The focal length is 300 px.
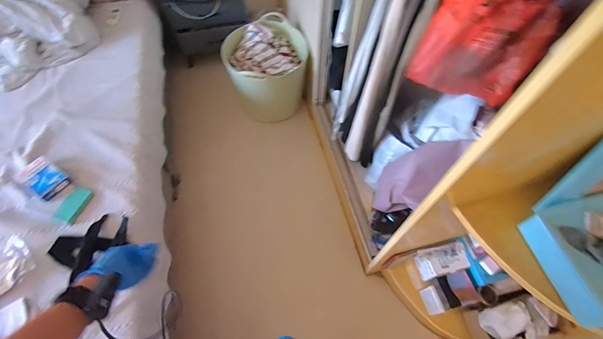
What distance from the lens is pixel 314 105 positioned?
65.43 inches

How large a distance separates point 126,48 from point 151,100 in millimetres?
288

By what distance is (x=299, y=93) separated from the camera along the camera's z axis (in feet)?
5.382

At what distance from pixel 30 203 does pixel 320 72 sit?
1.252 meters

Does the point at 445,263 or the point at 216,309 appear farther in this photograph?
the point at 216,309

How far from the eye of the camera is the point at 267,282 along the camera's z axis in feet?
5.086

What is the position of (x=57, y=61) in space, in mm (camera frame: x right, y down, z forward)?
(-1038, -461, 1298)

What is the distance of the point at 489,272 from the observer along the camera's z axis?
1033 millimetres

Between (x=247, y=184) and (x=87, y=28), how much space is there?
1021 mm

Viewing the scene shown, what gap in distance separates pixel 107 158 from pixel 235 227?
2.310ft

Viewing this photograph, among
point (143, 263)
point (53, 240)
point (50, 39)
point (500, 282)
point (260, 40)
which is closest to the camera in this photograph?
point (143, 263)

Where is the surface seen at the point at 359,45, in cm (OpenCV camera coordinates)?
(20.7, -44.7, 107.1)

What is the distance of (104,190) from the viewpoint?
1050mm

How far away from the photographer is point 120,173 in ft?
3.594

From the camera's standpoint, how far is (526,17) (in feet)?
1.828

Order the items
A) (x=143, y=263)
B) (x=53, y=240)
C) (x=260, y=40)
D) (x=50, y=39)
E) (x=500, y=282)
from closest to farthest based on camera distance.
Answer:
(x=143, y=263) → (x=53, y=240) → (x=500, y=282) → (x=50, y=39) → (x=260, y=40)

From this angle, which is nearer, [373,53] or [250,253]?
[373,53]

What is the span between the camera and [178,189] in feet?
5.040

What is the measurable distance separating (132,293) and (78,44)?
1.117m

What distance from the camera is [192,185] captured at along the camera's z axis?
161.1cm

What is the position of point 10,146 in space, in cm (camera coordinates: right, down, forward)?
(-107.5, -8.6, 113.4)

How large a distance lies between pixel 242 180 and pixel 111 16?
1007mm

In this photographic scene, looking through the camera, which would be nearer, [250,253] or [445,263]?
[445,263]
